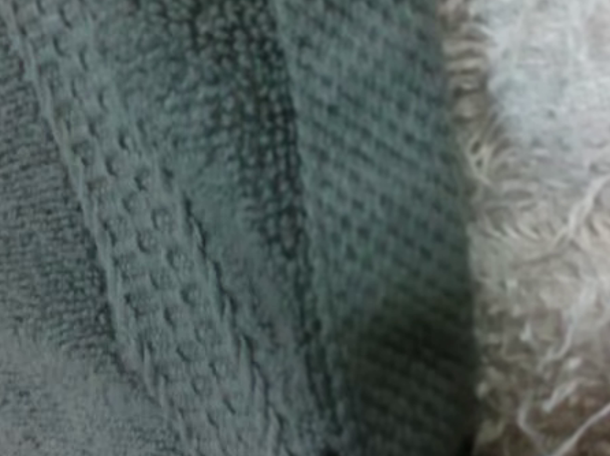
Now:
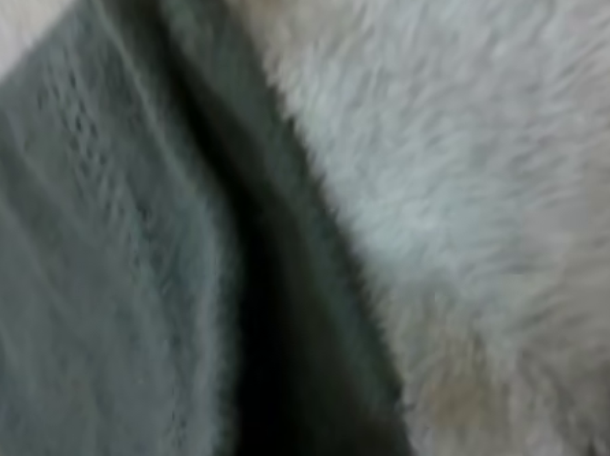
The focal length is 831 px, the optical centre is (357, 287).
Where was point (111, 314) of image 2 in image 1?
out of view
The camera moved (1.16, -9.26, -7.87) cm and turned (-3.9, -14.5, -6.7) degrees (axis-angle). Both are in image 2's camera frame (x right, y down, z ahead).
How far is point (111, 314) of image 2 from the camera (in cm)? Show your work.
In image 1: out of view, so can't triangulate
Depth by eye ≈ 18.0 cm
